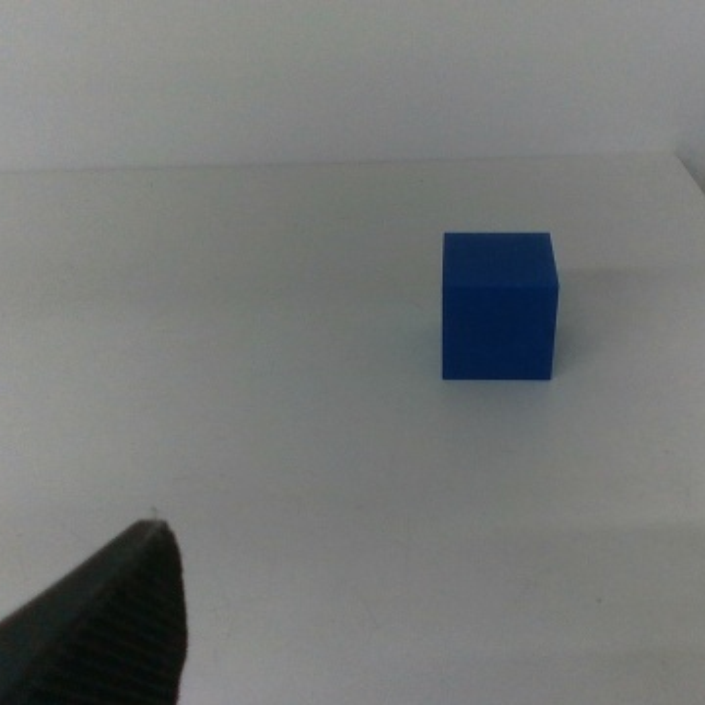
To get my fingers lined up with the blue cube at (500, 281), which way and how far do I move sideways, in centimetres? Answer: 3.2 right
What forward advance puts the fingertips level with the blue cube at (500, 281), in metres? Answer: 0.256
